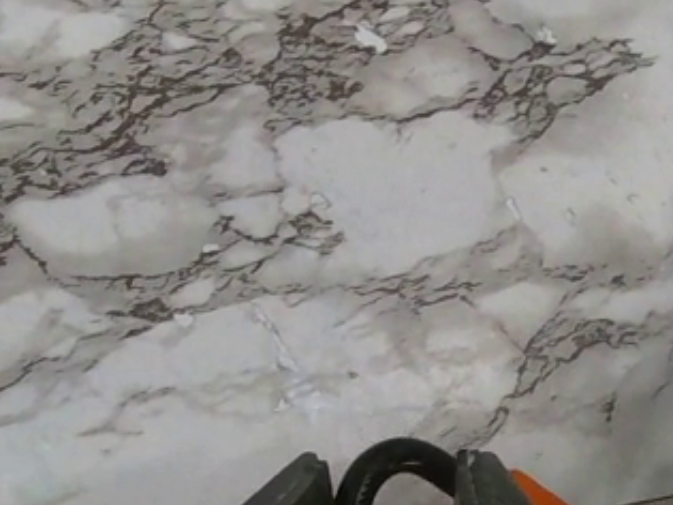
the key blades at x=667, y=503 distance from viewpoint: 196 mm
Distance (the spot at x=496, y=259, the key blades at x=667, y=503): 75 mm
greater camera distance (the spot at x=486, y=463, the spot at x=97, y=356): the spot at x=97, y=356
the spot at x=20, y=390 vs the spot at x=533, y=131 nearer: the spot at x=20, y=390
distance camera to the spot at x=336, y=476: 176 mm
